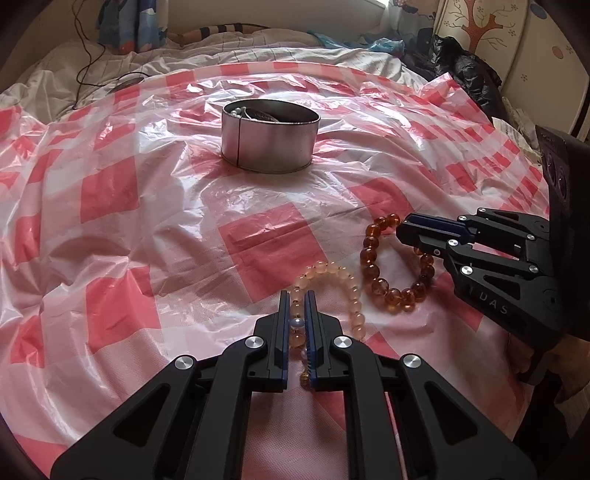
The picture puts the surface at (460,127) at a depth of 444 mm.
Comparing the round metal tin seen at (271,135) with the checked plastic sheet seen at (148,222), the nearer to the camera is the checked plastic sheet.
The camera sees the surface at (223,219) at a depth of 149 mm.
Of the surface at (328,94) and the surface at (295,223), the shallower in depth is the surface at (295,223).
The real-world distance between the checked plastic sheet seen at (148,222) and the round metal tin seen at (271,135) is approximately 121 mm.
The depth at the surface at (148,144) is 174 mm.
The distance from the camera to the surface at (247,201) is 162 mm.
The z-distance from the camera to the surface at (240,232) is 146 mm.
